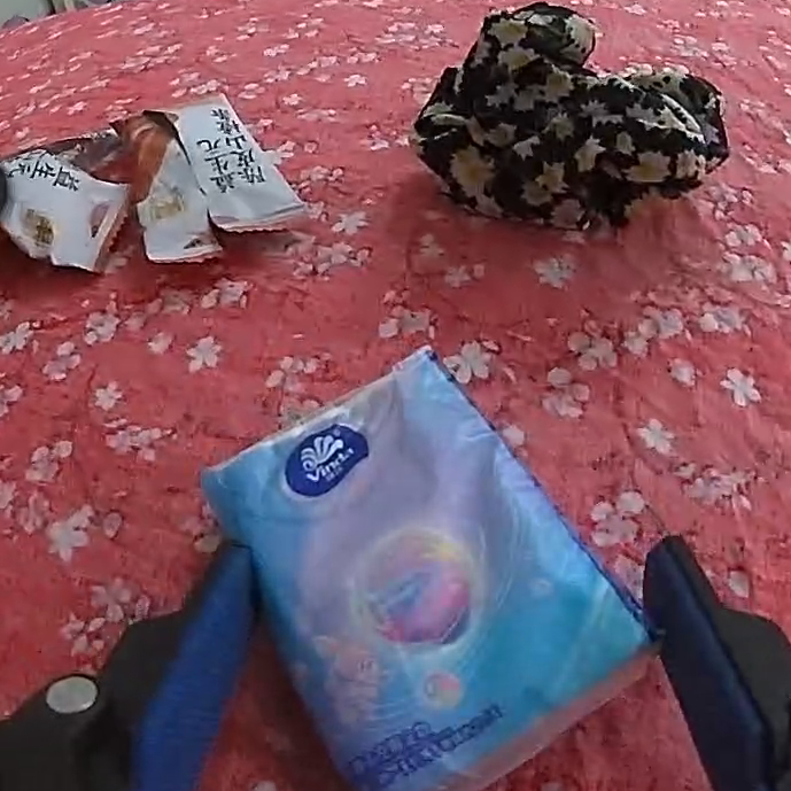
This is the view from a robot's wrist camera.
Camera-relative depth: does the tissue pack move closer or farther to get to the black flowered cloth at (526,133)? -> Farther
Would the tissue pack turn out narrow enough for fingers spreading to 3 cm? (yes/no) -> No
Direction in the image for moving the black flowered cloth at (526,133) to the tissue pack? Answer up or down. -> Down
